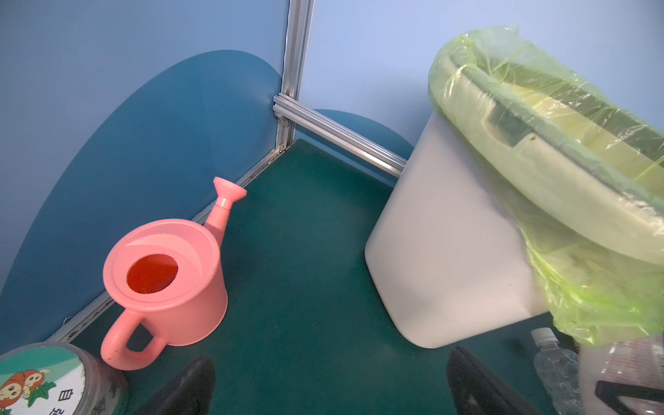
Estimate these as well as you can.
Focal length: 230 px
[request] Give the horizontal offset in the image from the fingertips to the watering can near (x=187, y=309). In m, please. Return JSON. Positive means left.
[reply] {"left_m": 0.131}
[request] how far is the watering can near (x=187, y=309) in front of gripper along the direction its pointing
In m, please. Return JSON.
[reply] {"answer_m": 0.103}
